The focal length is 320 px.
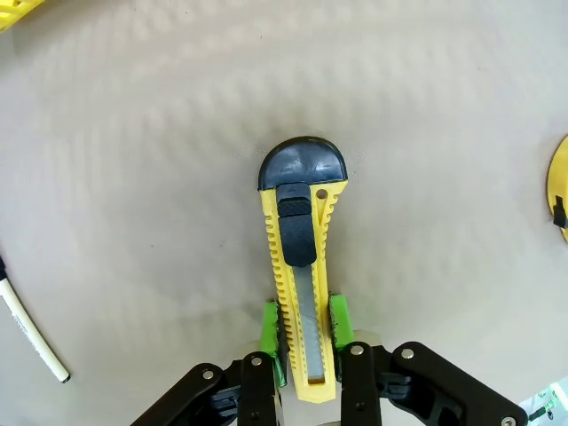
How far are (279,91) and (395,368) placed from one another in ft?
0.380

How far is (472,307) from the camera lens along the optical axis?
15.6 centimetres

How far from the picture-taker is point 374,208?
0.142m

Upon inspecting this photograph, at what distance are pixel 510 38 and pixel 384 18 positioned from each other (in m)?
0.072

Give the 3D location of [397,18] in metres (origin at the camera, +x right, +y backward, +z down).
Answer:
(0.051, -0.119, -0.088)

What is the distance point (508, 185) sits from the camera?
0.137 meters

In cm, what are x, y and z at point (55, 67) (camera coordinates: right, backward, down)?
(-12.0, -12.6, -7.8)

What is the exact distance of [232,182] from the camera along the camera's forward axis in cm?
14.1

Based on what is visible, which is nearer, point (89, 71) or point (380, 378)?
point (380, 378)

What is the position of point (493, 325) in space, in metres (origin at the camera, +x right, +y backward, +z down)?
(0.131, -0.160, 0.068)

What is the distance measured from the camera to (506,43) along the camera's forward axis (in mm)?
117

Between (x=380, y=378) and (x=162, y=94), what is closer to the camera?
(x=380, y=378)

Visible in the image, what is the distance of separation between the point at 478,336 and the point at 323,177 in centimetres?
14.4

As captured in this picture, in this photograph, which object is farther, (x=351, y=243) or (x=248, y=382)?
(x=351, y=243)

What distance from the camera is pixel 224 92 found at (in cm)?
13.0

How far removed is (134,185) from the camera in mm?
143

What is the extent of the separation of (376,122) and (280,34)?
0.057m

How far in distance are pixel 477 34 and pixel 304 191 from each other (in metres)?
0.117

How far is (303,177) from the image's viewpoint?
12.3 centimetres

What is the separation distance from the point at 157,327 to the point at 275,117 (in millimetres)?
128

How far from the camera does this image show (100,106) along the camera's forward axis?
0.132 metres
